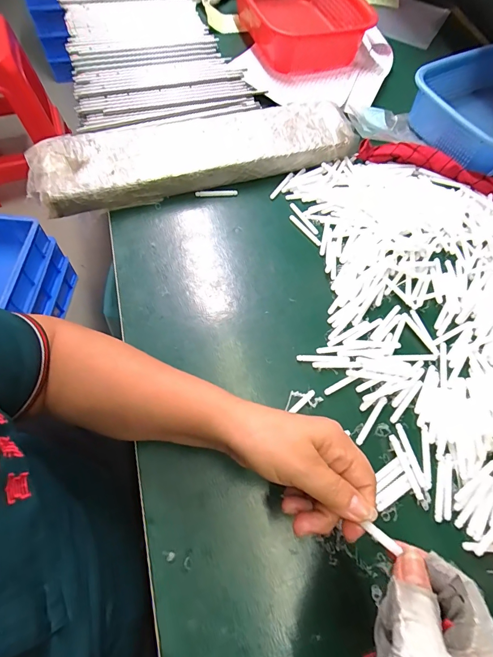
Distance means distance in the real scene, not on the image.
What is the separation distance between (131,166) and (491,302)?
19.14 inches

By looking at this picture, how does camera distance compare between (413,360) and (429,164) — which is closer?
(413,360)

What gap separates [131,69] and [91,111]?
17.5cm

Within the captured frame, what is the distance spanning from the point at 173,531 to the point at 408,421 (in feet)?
0.84

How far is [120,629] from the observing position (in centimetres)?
33.5

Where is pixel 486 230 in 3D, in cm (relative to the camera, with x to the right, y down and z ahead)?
(32.8, -13.6, 48.5)

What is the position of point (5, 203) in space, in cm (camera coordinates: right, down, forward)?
(-91.3, -47.5, 128.4)

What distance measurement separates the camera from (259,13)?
2.255 feet

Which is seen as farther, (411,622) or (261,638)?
(261,638)

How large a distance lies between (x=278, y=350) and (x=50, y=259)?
928 millimetres

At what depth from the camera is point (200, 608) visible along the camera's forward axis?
0.31 metres

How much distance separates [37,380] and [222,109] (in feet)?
1.51

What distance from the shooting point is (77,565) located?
25.8 cm

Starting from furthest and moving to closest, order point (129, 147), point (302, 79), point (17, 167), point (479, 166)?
point (17, 167) → point (302, 79) → point (479, 166) → point (129, 147)

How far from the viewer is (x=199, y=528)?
13.01 inches

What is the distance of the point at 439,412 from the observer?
0.39m

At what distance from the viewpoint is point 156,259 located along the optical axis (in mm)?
439

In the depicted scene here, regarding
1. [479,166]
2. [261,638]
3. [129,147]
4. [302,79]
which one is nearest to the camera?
[261,638]

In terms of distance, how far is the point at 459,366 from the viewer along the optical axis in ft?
1.34

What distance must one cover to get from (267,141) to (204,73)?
0.25 meters

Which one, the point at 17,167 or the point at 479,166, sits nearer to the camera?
the point at 479,166

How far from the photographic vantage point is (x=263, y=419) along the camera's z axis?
28.0 centimetres

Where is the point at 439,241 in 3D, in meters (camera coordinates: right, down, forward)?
(0.257, -0.118, 0.474)
